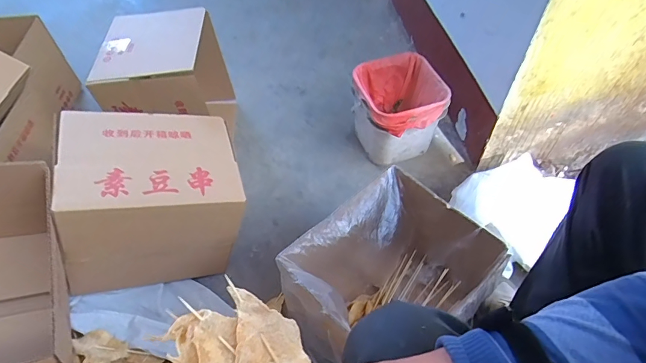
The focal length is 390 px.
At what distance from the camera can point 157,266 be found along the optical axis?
79.8cm

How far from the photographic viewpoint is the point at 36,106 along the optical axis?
0.978 m

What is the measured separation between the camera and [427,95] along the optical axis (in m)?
1.003

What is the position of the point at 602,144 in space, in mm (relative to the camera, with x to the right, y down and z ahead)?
(743, -99, 1021)

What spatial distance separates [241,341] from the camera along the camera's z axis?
12.00 inches

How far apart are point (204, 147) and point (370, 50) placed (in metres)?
0.833

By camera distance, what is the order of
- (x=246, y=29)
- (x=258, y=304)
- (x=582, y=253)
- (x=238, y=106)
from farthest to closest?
(x=246, y=29), (x=238, y=106), (x=582, y=253), (x=258, y=304)

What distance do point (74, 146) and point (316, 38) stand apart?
100.9 cm

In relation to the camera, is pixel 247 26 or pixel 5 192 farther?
pixel 247 26

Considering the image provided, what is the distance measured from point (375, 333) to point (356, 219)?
14.39 inches

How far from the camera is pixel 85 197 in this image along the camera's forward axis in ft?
2.034

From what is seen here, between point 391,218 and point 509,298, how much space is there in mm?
296

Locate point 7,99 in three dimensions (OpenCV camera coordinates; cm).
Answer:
(-63.0, -16.3, 81.0)

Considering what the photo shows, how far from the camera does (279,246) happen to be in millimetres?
918

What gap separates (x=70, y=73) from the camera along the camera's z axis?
1.221m

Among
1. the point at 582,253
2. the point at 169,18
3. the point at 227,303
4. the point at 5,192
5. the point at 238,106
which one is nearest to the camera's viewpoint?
the point at 582,253

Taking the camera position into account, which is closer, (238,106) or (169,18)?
(169,18)

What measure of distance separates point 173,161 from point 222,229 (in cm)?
15.6

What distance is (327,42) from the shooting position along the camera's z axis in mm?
1442

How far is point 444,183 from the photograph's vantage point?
101.3 centimetres

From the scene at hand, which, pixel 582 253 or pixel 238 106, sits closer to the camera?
pixel 582 253

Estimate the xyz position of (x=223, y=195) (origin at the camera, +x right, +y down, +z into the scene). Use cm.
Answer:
(-17.7, 2.5, 70.7)

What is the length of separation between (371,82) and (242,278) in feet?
1.948
